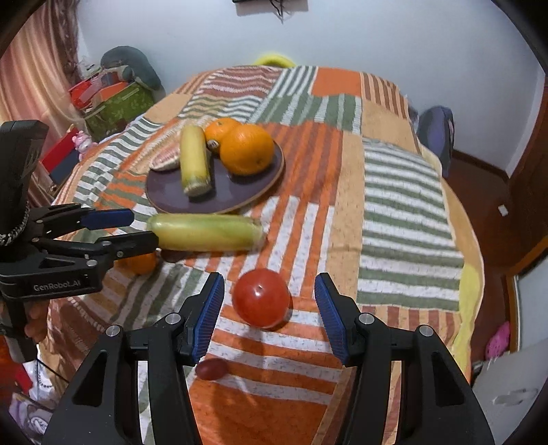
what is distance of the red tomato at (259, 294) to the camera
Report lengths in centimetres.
15.0 centimetres.
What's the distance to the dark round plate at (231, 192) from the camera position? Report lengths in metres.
0.253 metres.
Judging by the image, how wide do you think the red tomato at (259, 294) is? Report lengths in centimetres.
4.4 centimetres.
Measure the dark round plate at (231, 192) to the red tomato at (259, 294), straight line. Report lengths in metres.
0.143 metres.
